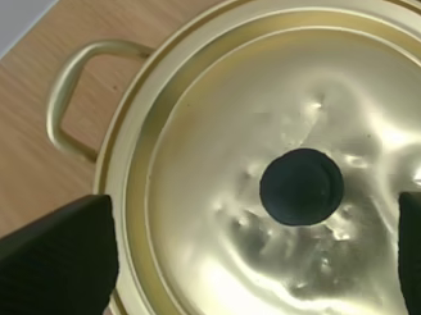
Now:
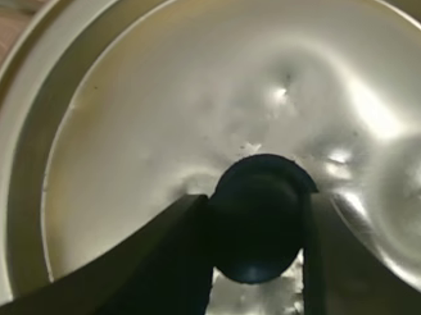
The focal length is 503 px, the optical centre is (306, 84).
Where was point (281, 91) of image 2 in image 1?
[318, 107]
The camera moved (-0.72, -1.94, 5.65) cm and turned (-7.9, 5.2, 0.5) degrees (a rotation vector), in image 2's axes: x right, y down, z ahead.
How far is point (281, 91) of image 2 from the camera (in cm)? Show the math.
Same point in image 1: (318, 107)
Lens distortion: small
With the camera's turn undone = (318, 107) rotated by (7.9, -5.2, -0.5) degrees = (272, 38)
Disparity in y = 38 - 91 = -53 px
Pixels from centre = 38 - 84 = -46 px
Depth = (focal length * move down - pixels from centre * move ahead) / disparity = (503 * (-1.94) - (-46) * 5.65) / (-53) = (-975.82 - (-259.9)) / (-53) = -715.92 / (-53) = 13.5 cm
